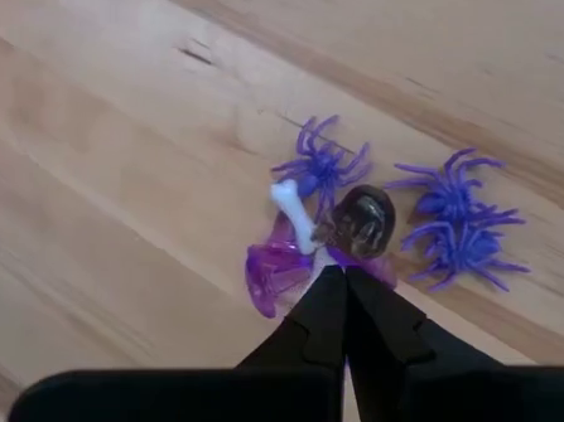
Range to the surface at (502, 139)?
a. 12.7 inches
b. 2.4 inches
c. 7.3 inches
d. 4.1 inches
d. 4.1 inches
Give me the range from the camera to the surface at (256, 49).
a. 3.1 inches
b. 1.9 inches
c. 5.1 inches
c. 5.1 inches
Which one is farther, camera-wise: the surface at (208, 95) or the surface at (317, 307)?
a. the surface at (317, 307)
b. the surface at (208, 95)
b. the surface at (208, 95)
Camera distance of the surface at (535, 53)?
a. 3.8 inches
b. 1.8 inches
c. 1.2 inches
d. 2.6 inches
a. 3.8 inches
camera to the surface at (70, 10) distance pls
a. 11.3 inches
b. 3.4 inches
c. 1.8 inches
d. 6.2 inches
d. 6.2 inches
